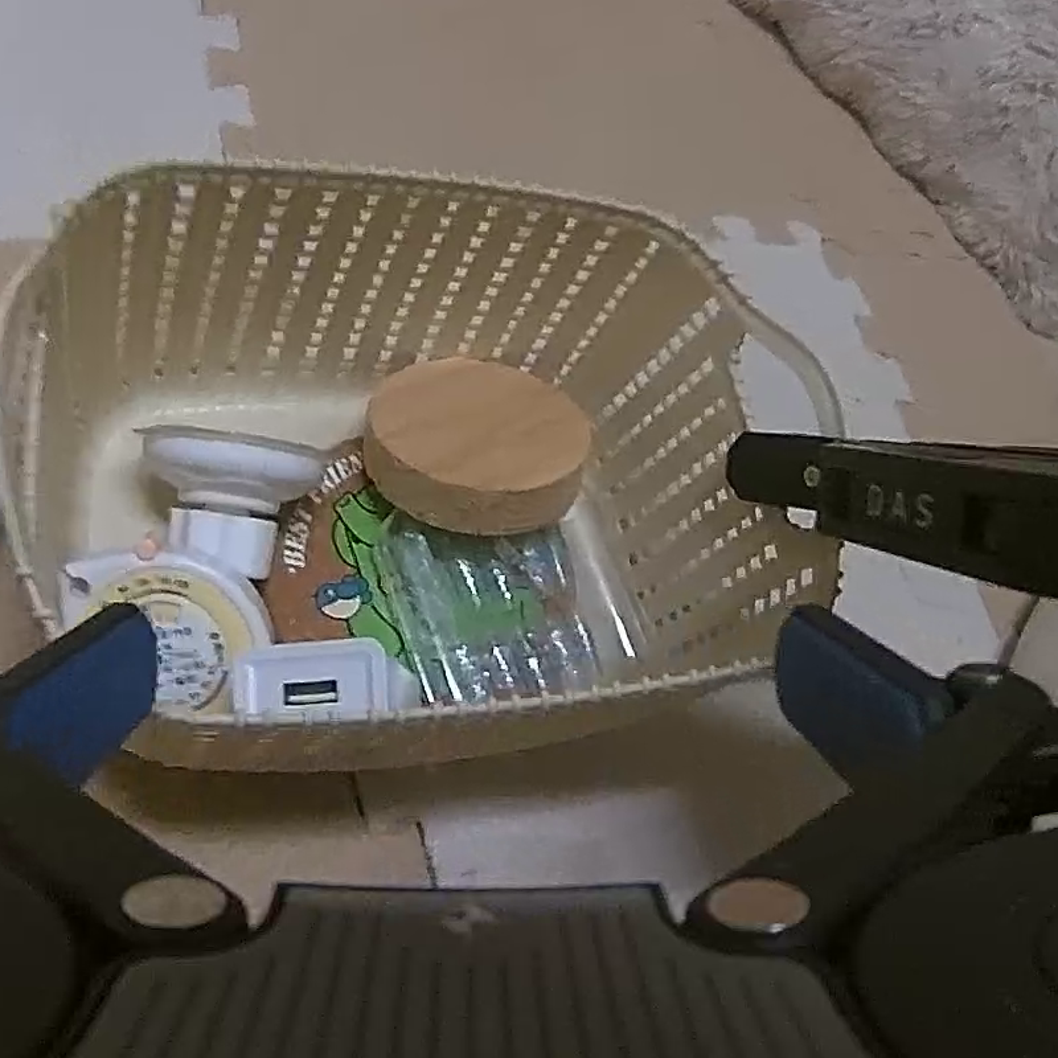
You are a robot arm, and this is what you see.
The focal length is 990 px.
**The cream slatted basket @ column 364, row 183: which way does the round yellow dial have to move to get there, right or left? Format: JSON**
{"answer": "right"}

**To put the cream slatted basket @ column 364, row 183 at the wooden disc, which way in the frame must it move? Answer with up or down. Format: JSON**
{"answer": "down"}

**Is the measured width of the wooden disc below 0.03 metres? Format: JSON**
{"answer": false}

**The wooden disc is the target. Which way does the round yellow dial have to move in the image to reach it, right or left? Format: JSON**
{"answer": "right"}

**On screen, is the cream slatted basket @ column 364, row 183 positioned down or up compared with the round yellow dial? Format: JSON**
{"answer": "up"}

